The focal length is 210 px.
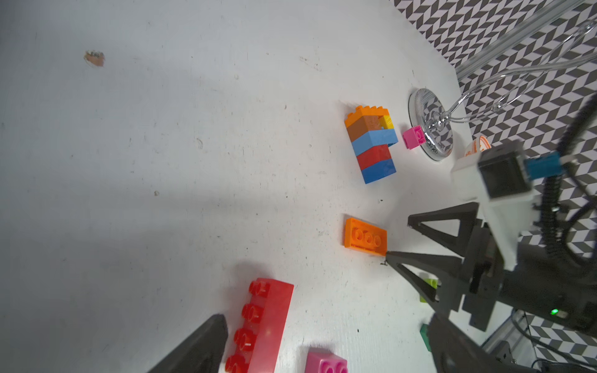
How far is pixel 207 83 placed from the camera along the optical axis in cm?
19.0

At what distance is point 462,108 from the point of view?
26.14 inches

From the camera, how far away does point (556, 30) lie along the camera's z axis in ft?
1.868

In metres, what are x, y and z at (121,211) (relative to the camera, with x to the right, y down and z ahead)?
(-0.129, 0.007, 0.137)

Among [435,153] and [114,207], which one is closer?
[114,207]

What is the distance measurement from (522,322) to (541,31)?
0.752 meters

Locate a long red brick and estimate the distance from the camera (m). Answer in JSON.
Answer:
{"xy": [261, 323], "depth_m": 0.146}

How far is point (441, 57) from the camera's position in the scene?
0.657 metres

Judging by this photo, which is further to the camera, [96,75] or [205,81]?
[205,81]

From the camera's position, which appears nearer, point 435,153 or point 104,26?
point 104,26

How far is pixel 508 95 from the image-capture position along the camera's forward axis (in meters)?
0.635

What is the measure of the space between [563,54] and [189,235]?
949mm

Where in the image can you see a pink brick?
(326, 363)

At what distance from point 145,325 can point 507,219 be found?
0.893ft

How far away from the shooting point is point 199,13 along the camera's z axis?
0.660ft

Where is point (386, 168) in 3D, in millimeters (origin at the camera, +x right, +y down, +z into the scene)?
(93, -39, 277)

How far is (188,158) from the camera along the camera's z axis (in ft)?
0.549

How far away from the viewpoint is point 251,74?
0.221m

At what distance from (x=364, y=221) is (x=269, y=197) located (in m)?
0.134
